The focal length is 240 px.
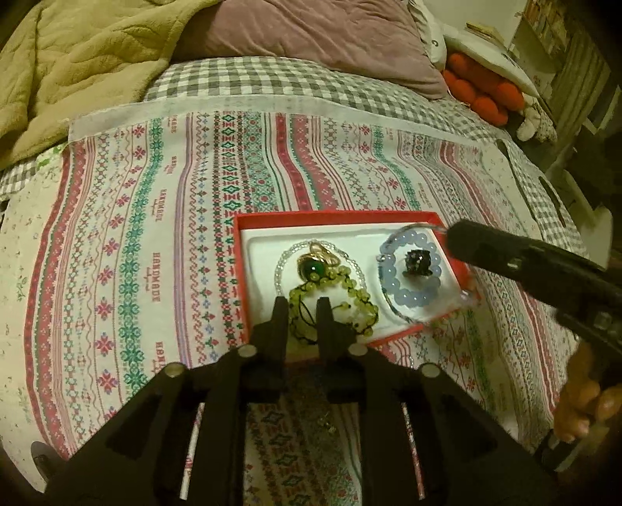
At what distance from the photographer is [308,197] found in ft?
0.778

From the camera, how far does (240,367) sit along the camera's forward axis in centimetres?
6.9

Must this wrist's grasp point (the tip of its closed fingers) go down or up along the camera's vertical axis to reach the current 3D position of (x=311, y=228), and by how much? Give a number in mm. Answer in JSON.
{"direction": "up", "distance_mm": 47}

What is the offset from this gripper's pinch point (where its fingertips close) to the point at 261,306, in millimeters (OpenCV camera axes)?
(-23, 0, 6)

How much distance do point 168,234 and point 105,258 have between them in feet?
0.214

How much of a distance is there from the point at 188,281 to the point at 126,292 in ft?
0.177

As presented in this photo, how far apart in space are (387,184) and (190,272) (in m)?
0.240

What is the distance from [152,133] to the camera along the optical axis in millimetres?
225

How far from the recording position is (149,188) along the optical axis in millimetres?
201

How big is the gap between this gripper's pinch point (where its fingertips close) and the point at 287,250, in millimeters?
45

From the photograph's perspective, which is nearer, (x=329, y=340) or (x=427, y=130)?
(x=329, y=340)

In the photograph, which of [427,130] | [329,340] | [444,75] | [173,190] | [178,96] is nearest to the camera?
[329,340]

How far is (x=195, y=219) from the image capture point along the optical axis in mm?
192

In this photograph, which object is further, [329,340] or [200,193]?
[200,193]

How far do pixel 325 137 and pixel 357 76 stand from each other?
30.3cm

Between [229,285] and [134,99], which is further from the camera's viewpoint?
[134,99]

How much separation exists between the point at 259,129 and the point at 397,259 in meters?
0.223

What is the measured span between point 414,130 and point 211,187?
1.151 ft

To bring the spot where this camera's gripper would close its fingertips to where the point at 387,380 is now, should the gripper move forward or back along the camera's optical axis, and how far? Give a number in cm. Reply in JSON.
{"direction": "back", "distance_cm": 7.0}

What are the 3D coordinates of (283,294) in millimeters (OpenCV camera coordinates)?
(-10, 29, 143)

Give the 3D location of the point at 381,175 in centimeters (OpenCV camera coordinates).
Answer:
(10.2, -9.0, 28.4)

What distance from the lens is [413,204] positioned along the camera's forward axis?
10.95 inches

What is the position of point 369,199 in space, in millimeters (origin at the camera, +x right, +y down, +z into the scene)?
(78, -53, 260)

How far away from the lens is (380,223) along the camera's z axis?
0.188 meters

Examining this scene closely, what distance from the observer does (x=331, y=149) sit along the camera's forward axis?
0.311m

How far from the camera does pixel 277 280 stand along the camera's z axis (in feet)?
0.487

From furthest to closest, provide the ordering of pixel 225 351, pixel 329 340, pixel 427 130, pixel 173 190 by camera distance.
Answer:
pixel 427 130 → pixel 173 190 → pixel 225 351 → pixel 329 340
